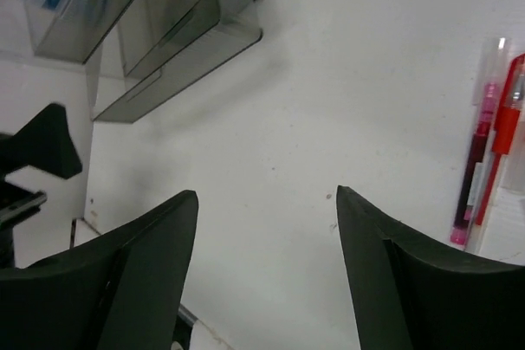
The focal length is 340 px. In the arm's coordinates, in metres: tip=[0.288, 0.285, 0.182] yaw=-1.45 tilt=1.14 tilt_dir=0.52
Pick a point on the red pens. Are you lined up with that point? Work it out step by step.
Red pens: at (502, 140)
Spot straight below the gripper: (405, 192)
Offset right in the image ≈ 0.068 m
Offset up in the image ≈ 0.032 m
Image right, in the arm's axes = (cos(yaw), sin(yaw)) = (cos(-1.45), sin(-1.45)) = (0.121, -0.993)
Image up, in the arm's axes = (-sin(yaw), cos(yaw)) = (0.993, 0.121)
Move = offset right * image right + offset up * image up = 0.068 * (0.121, -0.993) + 0.032 * (0.993, 0.121) = (0.040, -0.064) m
Target = tip + move = (0.288, 0.285) + (0.040, -0.064) = (0.328, 0.221) m
Length of the move = sqrt(0.040^2 + (-0.064)^2) = 0.075 m
Lined up (within 0.02 m)? 0.075 >= 0.02, so no
